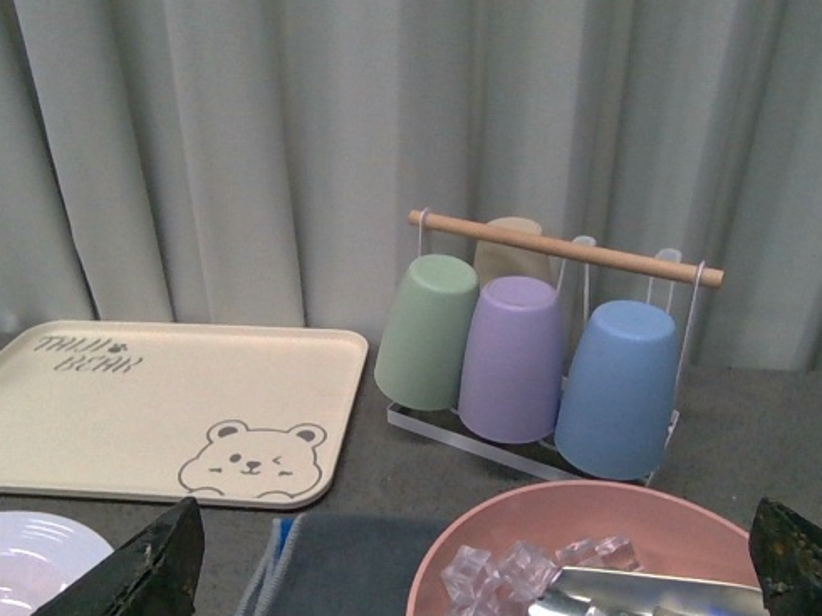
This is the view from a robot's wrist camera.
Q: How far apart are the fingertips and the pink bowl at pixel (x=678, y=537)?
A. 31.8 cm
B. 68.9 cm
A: A. 31.8 cm
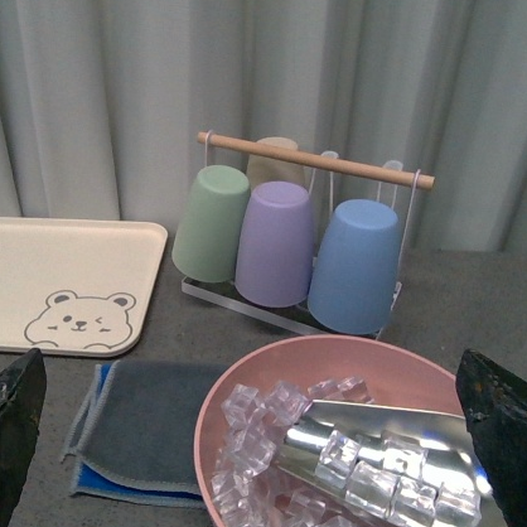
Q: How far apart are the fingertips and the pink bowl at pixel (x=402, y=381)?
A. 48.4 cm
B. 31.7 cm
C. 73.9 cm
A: B. 31.7 cm
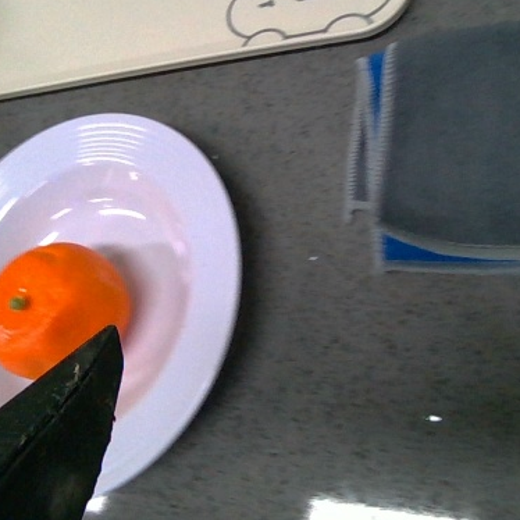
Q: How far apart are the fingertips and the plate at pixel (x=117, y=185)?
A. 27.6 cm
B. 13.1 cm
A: A. 27.6 cm
